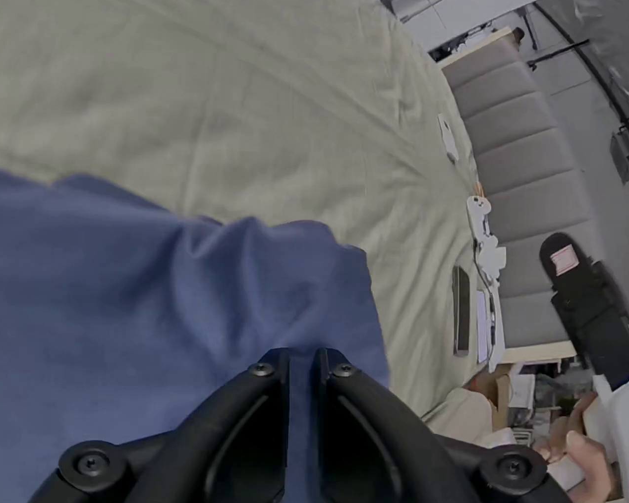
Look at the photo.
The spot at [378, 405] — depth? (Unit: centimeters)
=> 7.3 cm.
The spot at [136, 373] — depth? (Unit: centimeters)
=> 11.4 cm.
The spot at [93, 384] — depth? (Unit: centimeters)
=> 9.8 cm.
